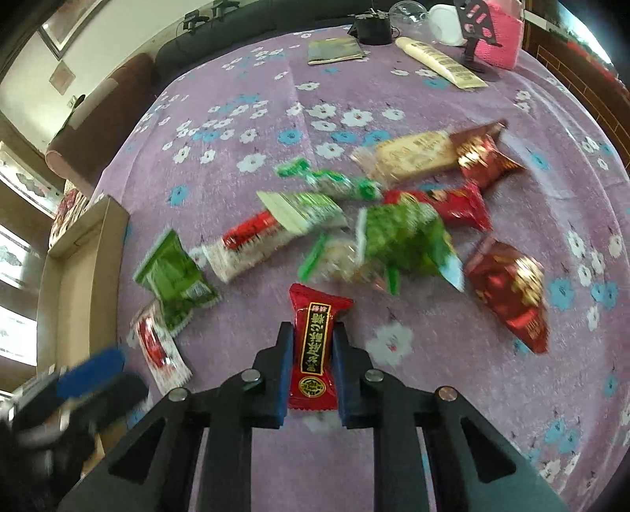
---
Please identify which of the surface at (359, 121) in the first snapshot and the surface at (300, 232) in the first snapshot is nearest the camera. The surface at (300, 232) in the first snapshot
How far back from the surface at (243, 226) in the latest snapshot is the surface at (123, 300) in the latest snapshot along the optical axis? 3.4 cm
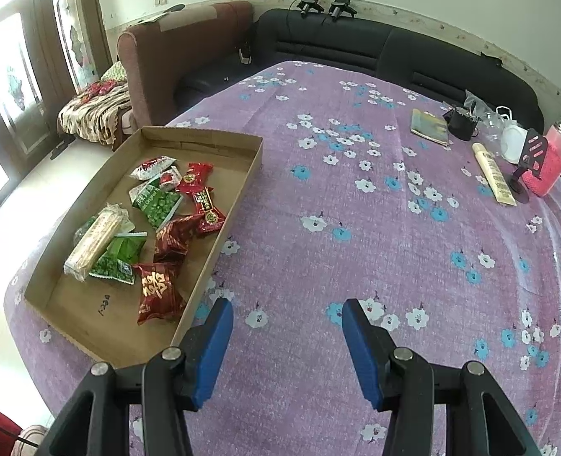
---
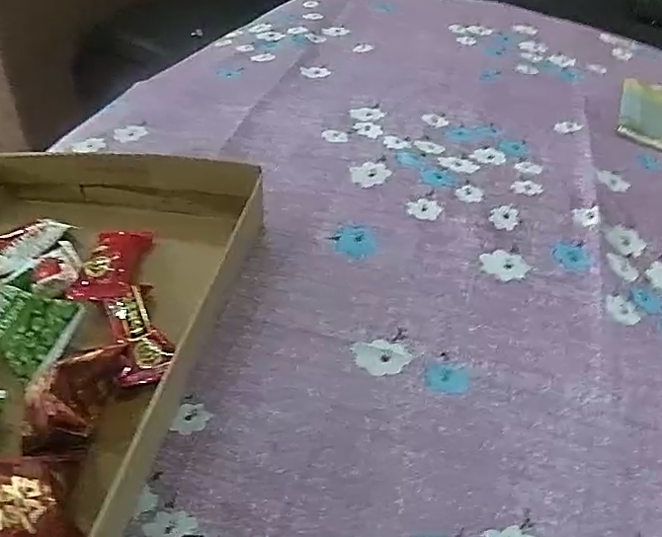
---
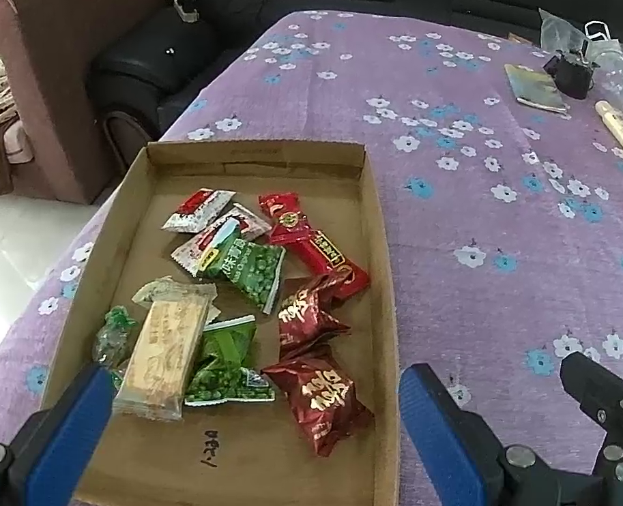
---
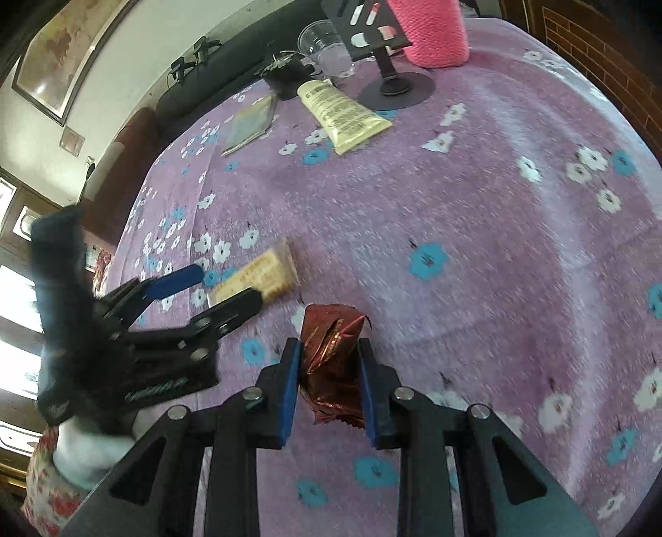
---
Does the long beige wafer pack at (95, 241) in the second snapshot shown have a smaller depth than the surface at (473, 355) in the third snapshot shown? Yes
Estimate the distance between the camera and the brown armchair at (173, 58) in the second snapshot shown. 106.0 cm
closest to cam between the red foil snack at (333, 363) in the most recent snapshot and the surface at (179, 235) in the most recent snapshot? The red foil snack at (333, 363) in the most recent snapshot
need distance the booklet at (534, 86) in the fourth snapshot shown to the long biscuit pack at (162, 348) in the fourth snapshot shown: 57.6 cm
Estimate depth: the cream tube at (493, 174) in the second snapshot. 32.2 cm
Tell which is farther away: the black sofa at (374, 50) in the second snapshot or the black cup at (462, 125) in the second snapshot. The black sofa
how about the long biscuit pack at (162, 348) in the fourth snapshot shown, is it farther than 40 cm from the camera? No
